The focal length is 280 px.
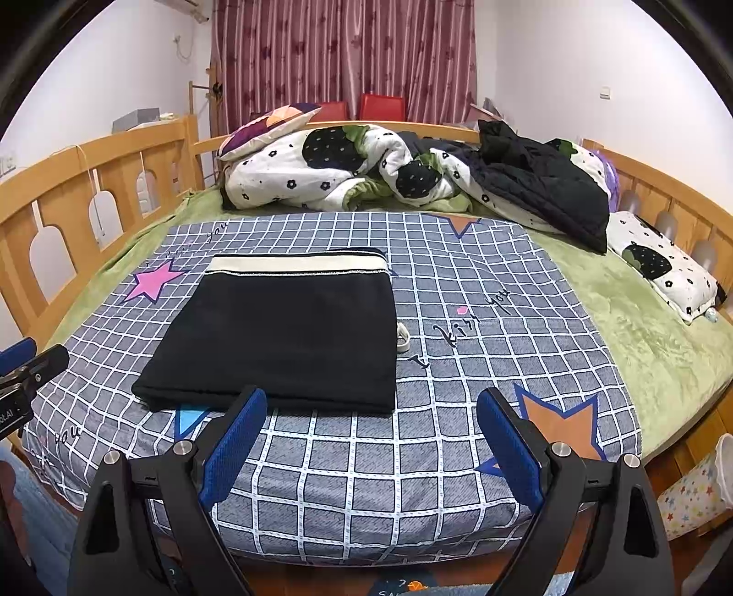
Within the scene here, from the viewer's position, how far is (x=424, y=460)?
24.1 cm

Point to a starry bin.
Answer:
(696, 490)

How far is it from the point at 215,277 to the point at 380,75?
235.4cm

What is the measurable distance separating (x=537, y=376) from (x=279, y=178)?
740mm

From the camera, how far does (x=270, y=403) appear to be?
0.875 feet

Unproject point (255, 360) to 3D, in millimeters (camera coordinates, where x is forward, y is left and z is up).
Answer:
(295, 130, -54)

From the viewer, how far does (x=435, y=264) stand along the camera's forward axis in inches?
21.00

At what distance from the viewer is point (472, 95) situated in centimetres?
190.2

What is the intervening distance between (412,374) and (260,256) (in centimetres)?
30.1

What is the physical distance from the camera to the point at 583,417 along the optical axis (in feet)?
0.85

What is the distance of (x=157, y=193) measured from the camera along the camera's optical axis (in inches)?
30.47

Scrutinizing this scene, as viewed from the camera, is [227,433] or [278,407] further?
[278,407]

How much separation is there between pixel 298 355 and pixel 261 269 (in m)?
0.18

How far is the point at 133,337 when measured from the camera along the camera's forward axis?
0.35m

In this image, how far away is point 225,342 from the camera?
0.32 metres

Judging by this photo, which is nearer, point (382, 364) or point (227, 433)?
point (227, 433)

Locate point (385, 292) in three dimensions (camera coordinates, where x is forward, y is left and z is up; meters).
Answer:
(0.371, -0.019, 0.026)

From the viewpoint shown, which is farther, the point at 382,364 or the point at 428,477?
the point at 382,364
